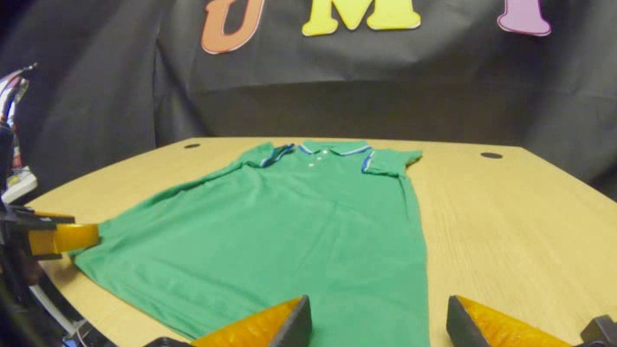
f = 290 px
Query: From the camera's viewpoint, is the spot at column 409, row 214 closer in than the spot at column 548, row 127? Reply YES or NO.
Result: YES
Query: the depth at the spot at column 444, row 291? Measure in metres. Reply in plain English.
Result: It's 0.183 metres away.
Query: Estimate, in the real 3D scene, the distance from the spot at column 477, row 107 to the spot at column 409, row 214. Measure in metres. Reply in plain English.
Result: 0.513 metres
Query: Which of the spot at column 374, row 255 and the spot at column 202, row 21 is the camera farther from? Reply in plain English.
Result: The farther one is the spot at column 202, row 21.
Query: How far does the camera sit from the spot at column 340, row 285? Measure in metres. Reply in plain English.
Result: Estimated at 0.211 metres.
